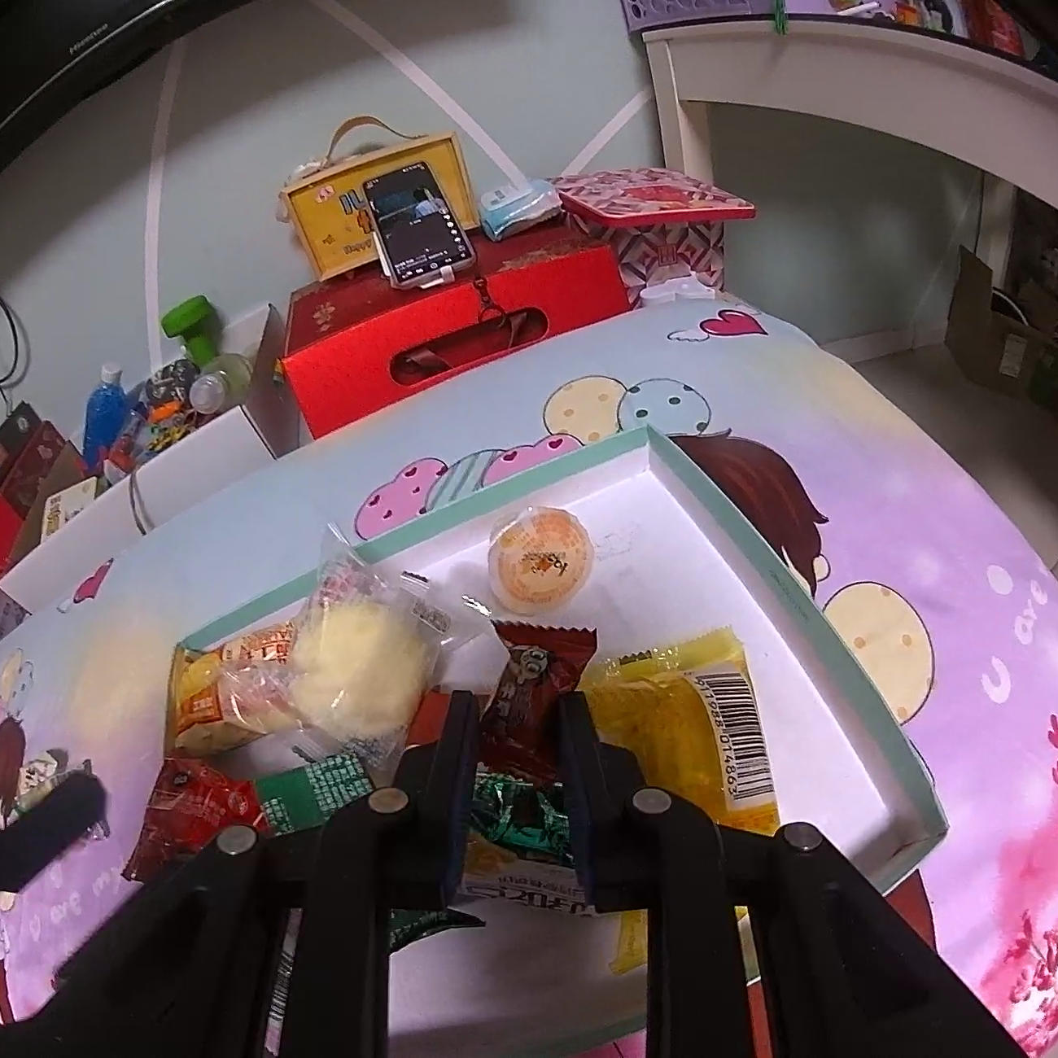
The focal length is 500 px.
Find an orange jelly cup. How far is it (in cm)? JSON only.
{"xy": [542, 558], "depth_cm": 21.0}
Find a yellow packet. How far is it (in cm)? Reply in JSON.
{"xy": [688, 733], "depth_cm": 13.7}
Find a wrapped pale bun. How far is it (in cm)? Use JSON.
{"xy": [355, 676], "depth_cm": 17.5}
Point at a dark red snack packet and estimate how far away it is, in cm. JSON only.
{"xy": [530, 692], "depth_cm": 11.8}
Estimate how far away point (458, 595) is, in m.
0.240
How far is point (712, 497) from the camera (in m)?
0.209
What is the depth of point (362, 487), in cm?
31.7
